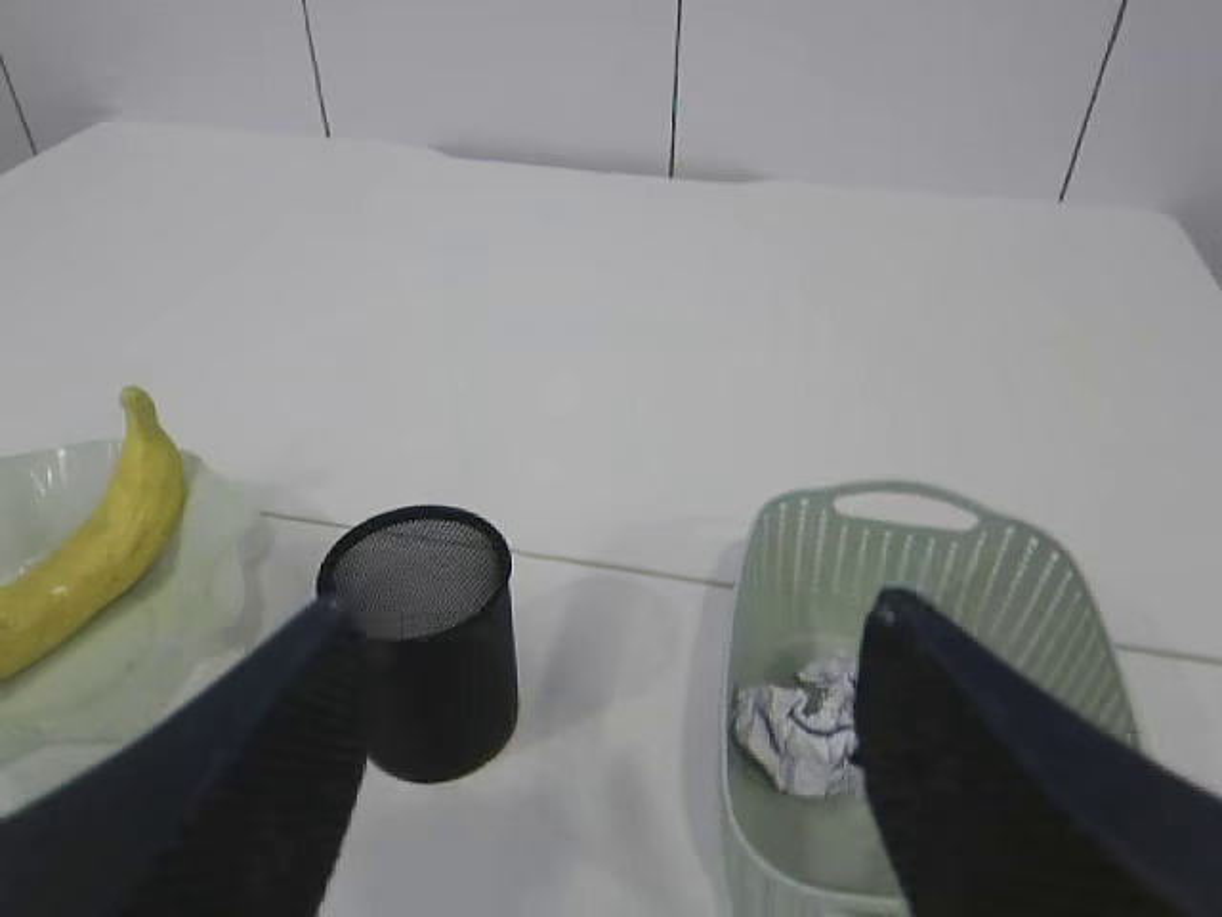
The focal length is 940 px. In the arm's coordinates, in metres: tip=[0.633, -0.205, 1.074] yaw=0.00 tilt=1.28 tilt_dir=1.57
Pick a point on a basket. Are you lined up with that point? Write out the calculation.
Basket: pixel (804, 858)
Spot straight below the gripper: below the image
Error right in the image ≈ 0.091 m
Error up in the image ≈ 0.106 m
Image right, in the arm's axes = (cos(yaw), sin(yaw)) = (cos(0.00), sin(0.00)) = (1.000, 0.000)
Image up, in the arm's axes = (-sin(yaw), cos(yaw)) = (0.000, 1.000)
Move = error right × image right + error up × image up = 0.091 × (1.000, 0.000) + 0.106 × (0.000, 1.000) = (0.091, 0.106) m
Goal = tip + move = (0.633, -0.205) + (0.091, 0.106) = (0.724, -0.099) m
Distance to move = √(0.091² + 0.106²) = 0.140 m
Lined up (within 0.02 m)? 0.140 ≥ 0.02, so no
